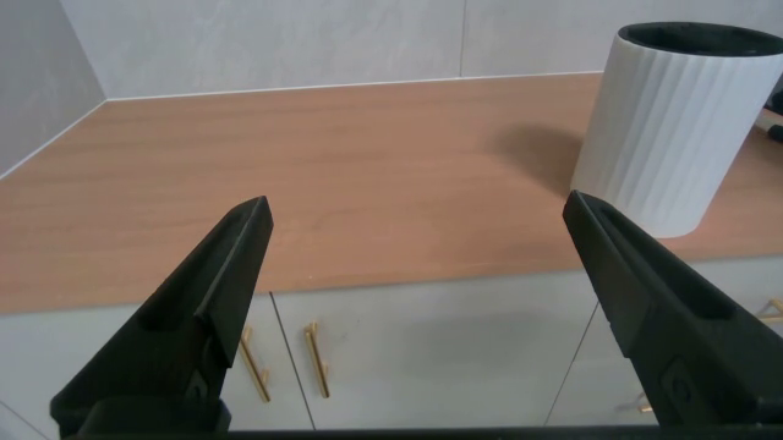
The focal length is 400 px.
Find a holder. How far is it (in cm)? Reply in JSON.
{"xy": [675, 122], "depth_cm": 37.9}
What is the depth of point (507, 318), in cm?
50.2
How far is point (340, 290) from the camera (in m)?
0.429
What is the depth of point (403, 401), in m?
0.629
